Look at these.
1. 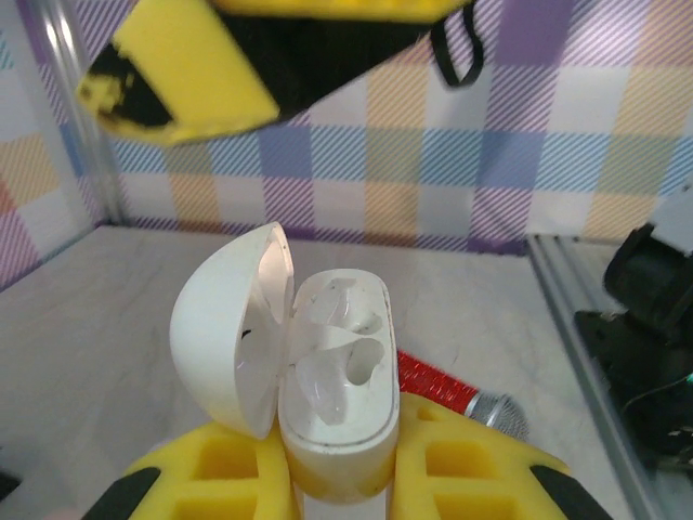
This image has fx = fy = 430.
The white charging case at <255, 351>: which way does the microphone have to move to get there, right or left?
left
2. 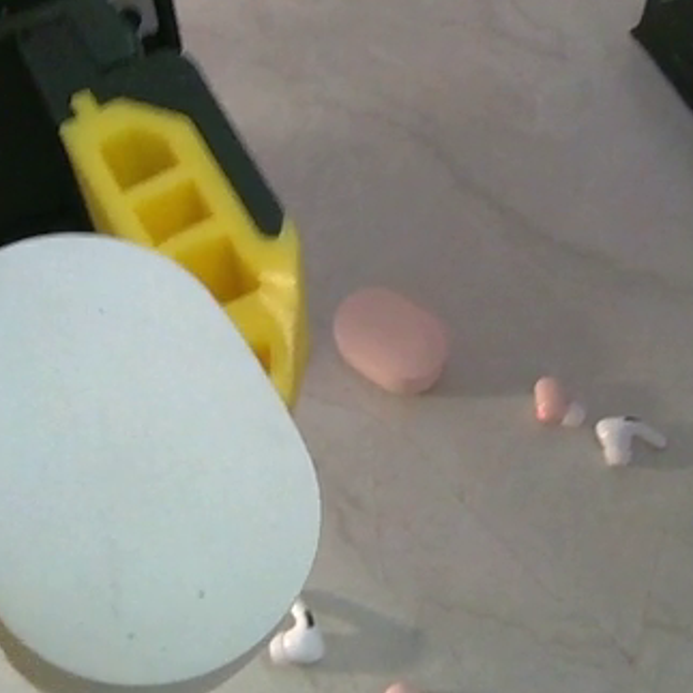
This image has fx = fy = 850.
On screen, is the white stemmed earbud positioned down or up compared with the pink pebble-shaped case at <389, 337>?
down
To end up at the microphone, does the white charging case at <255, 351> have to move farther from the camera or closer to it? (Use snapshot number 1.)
farther
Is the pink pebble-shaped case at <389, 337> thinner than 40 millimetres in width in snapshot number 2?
no
